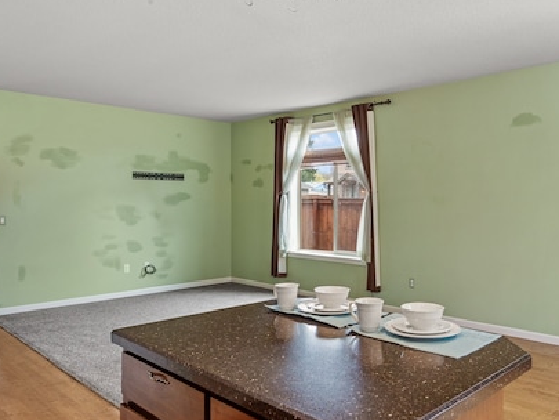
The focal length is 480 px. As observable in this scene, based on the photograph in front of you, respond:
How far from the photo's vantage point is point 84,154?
6.36 metres

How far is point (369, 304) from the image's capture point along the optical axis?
1.56m

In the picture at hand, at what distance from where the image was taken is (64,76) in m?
5.07

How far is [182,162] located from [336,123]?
252cm

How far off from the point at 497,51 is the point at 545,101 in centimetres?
75

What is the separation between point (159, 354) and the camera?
1.47m

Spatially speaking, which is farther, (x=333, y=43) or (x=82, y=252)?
(x=82, y=252)

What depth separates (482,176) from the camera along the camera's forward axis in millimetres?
4589

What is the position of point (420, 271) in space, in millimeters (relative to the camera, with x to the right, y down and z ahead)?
(1567, 680, 5154)

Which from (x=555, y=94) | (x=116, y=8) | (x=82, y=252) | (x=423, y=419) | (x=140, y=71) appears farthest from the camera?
(x=82, y=252)

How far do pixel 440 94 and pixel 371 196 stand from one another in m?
1.40

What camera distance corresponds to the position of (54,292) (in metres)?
6.17

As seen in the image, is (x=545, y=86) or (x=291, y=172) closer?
(x=545, y=86)

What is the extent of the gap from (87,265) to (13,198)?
3.89 ft

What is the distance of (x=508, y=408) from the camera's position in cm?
291

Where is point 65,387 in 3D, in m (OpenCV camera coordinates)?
(-1.49, 1.25, 3.60)

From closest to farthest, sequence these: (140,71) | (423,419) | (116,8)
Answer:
(423,419)
(116,8)
(140,71)

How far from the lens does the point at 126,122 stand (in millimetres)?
6692

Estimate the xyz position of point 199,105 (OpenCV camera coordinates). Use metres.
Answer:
(-1.02, -1.37, 6.39)

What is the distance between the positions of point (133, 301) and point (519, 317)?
4607mm

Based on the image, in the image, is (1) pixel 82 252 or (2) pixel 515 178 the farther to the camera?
(1) pixel 82 252

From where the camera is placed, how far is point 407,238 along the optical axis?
527 centimetres

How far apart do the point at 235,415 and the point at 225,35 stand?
122 inches
